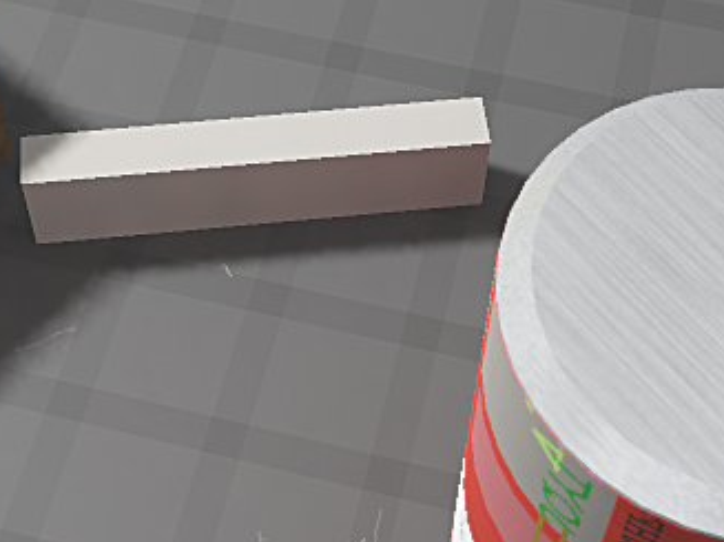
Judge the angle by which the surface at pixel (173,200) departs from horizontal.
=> approx. 90 degrees
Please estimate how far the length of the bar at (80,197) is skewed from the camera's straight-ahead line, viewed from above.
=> approx. 81 degrees
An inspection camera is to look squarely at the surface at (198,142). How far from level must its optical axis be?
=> approx. 90 degrees
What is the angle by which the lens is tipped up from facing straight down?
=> approx. 30 degrees
